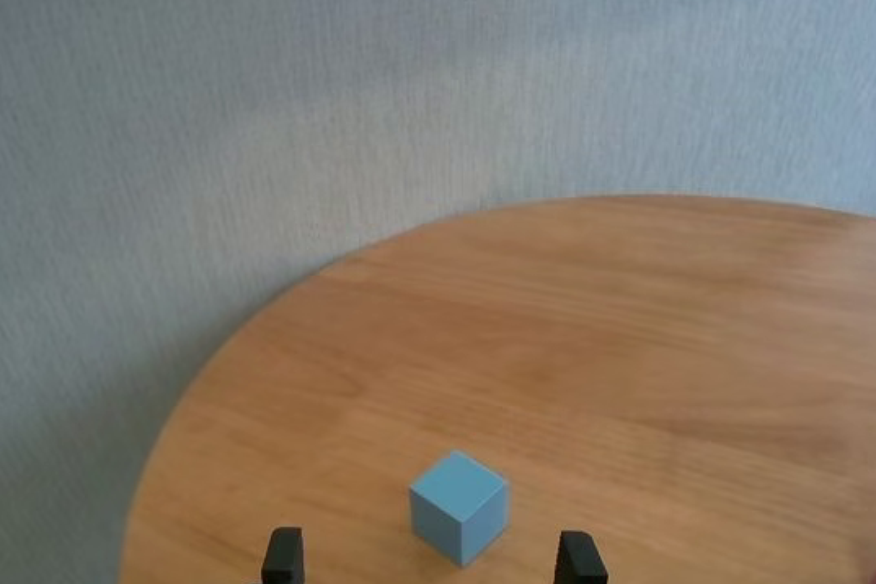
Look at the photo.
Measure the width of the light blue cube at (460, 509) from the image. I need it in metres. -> 0.04 meters
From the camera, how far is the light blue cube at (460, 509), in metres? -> 0.26 meters
